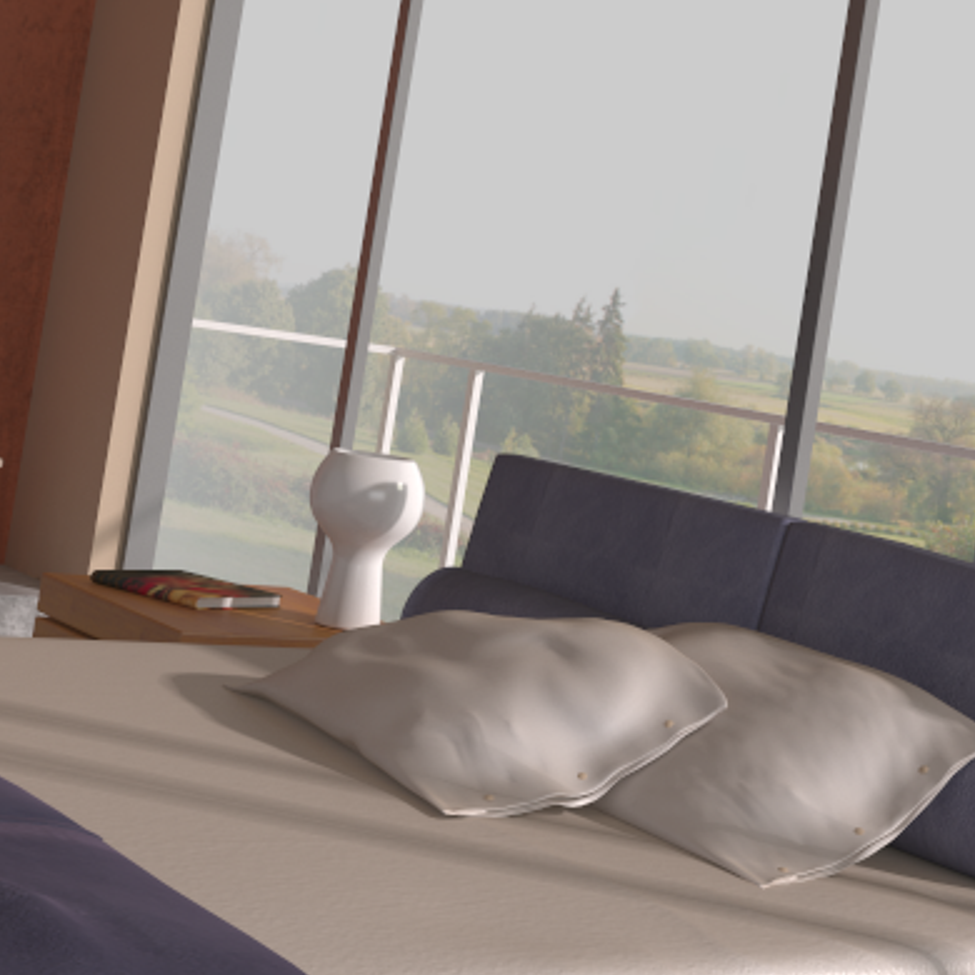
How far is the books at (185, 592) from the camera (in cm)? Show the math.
Edge pixels: (93, 571), (278, 607)
Actual size ≈ 37.8 cm
Size in the image = sqrt((278 - 93)^2 + (607 - 571)^2) = 188 px
Focal length ≈ 2220 px
Depth = focal length * actual size / size in the image = 2220 * 37.8 / 188 = 446.4 cm
